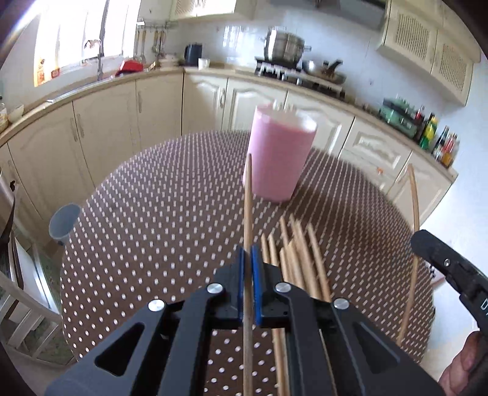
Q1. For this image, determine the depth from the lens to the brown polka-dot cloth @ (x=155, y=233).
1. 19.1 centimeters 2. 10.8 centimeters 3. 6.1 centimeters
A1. 1.

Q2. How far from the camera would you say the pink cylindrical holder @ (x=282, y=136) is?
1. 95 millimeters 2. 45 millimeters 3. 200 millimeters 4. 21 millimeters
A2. 3.

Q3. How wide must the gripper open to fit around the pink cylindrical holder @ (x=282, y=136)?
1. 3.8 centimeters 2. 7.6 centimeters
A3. 2.

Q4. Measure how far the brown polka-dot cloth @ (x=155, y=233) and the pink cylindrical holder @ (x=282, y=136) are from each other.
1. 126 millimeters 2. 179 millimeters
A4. 2.

